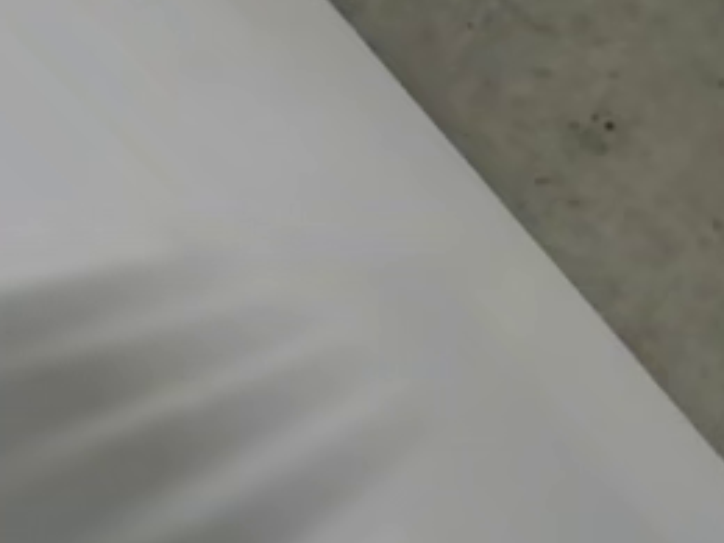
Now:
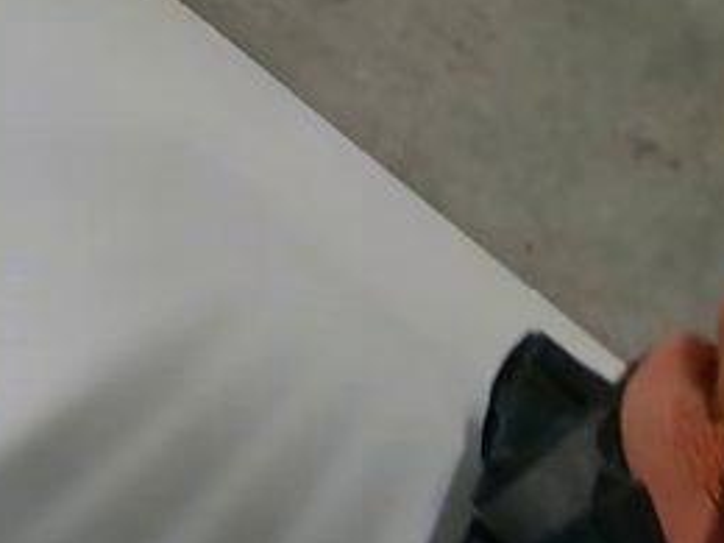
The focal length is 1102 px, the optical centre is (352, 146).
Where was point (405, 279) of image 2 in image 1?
[638, 466]
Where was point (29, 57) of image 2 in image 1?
[312, 171]
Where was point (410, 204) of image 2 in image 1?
[638, 376]
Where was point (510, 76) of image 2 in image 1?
out of view
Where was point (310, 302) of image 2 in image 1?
[558, 483]
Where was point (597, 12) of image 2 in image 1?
out of view
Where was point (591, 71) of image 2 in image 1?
out of view
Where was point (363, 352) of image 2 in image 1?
out of view
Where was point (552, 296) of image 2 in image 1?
out of view
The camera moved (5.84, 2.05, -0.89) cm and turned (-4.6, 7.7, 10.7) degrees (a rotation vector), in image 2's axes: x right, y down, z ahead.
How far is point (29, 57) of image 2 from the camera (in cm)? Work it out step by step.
Match in image 1: (312, 171)
Lens distortion: small
Without the rotation = (312, 171) rotated by (4.6, -7.7, -10.7) degrees = (160, 104)
Shift in x = 160 - 29 = 131 px
Pixels from centre = 160 - 352 = -192 px
Depth = (focal length * move right - pixels from centre * move ahead) / shift = (1102 * 5.84 - (-192) * (-0.89)) / 131 = (6435.68 - 170.88) / 131 = 6264.8 / 131 = 47.8 cm
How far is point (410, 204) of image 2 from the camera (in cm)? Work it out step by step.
Match in image 1: (638, 376)
Lens distortion: small
Without the rotation = (638, 376) rotated by (4.6, -7.7, -10.7) degrees = (511, 239)
Shift in x = 511 - 410 = 101 px
Pixels from centre = 511 - 352 = 159 px
Depth = (focal length * move right - pixels from centre * move ahead) / shift = (1102 * 5.84 - 159 * (-0.89)) / 101 = (6435.68 - (-141.51)) / 101 = 6577.19 / 101 = 65.1 cm
